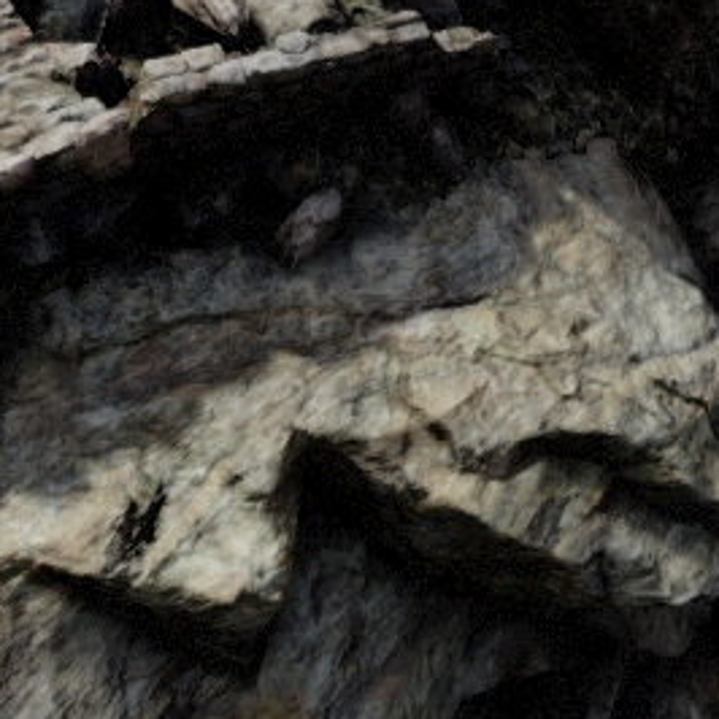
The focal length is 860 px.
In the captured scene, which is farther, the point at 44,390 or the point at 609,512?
the point at 609,512

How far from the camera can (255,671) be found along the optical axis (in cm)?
488

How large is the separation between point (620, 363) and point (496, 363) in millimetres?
890

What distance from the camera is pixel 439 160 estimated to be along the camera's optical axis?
5.67 m

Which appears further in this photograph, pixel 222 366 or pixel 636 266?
pixel 636 266

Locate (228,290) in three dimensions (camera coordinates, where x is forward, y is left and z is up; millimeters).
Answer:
(5015, 739, 436)

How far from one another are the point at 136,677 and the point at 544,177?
4035 millimetres

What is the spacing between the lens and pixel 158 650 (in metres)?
4.60

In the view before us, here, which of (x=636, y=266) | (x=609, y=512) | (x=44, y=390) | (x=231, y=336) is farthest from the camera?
(x=636, y=266)

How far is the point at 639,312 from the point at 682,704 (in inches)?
129

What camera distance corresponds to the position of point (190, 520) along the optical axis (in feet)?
14.7

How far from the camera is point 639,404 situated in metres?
5.52

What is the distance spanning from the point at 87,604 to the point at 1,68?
266cm

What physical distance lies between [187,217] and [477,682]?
3.54 m

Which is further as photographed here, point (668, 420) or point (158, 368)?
point (668, 420)

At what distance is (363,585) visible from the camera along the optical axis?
542 cm

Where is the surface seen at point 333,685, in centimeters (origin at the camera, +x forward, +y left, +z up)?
(517, 12, -171)

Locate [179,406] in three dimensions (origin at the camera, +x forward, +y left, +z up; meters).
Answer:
(4.73, 0.93, -0.20)

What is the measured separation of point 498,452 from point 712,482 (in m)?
1.63

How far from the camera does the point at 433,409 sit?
5038mm

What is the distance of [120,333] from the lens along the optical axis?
481 centimetres

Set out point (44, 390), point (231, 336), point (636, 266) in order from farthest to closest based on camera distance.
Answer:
point (636, 266) → point (231, 336) → point (44, 390)

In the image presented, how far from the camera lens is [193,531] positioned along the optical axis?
4464mm
